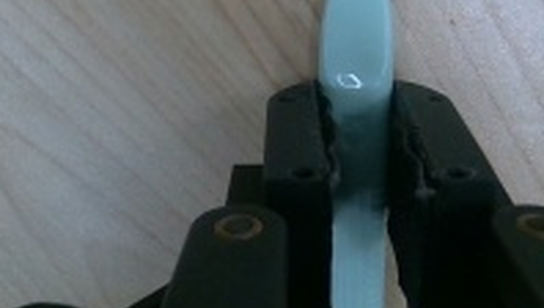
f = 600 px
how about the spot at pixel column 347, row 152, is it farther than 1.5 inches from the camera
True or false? true
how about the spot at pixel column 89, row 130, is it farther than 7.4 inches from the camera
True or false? false
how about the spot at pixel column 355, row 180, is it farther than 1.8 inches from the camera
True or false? true
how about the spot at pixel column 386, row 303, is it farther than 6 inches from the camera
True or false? false
